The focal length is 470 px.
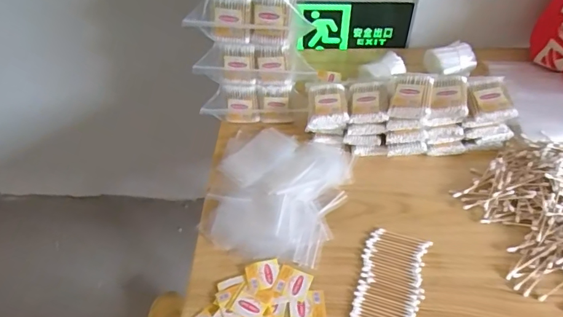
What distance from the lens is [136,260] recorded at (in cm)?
118.1

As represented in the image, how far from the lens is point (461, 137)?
0.69 metres

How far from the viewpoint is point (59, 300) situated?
1.14 metres

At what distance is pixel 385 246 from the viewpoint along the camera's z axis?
609mm

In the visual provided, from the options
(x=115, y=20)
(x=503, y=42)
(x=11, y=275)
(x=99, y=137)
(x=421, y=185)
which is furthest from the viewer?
(x=99, y=137)

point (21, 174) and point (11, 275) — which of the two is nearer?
point (11, 275)

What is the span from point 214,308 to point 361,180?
27.5cm

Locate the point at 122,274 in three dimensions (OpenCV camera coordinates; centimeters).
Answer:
(-39.6, 28.9, 116.3)

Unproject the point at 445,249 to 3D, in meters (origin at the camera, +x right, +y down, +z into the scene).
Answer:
(0.213, 0.118, 0.607)

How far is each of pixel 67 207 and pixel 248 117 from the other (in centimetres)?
71.3

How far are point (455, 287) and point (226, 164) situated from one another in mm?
357

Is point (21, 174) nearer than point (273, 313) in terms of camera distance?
No

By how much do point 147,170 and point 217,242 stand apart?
105.7 cm

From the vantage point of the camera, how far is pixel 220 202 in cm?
66.0

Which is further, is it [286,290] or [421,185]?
[421,185]

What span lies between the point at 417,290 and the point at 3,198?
1125mm

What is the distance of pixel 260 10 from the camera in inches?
25.33

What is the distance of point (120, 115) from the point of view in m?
1.49

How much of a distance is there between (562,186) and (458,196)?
0.13m

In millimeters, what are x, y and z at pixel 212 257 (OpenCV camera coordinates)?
(-90, 129, 610)

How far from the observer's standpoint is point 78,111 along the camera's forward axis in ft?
4.59

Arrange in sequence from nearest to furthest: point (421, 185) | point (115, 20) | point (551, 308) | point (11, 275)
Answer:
point (551, 308) → point (421, 185) → point (11, 275) → point (115, 20)

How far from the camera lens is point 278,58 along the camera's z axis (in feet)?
2.27
